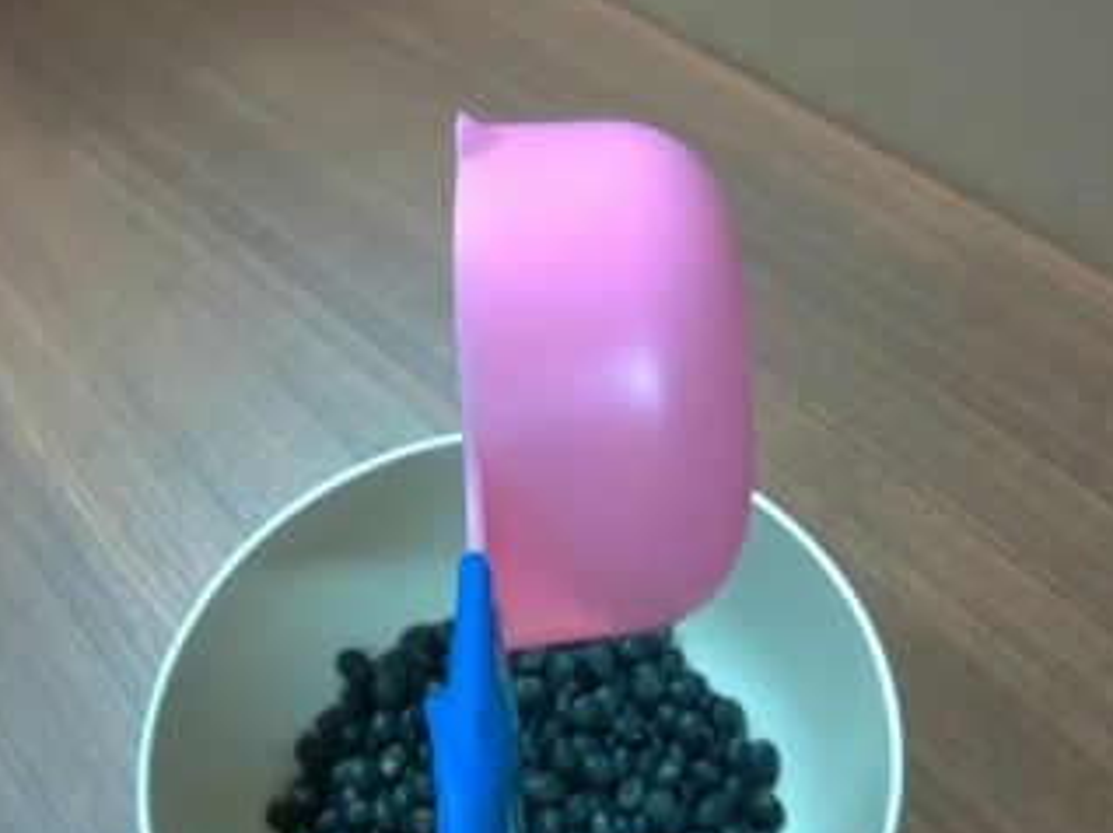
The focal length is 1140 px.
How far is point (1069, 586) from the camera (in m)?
0.370
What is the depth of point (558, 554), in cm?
12.3
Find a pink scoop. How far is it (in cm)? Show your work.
Pixel: (600, 274)
Edge pixels: (463, 383), (749, 364)
Apparent size = sqrt((749 - 463)^2 + (383 - 364)^2) = 287 px
Real size ≈ 3.2 cm
Depth = focal length * real size / apparent size = 1140 * 3.2 / 287 = 12.7 cm
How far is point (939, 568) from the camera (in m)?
0.380
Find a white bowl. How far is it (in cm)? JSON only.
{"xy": [344, 572], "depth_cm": 31.0}
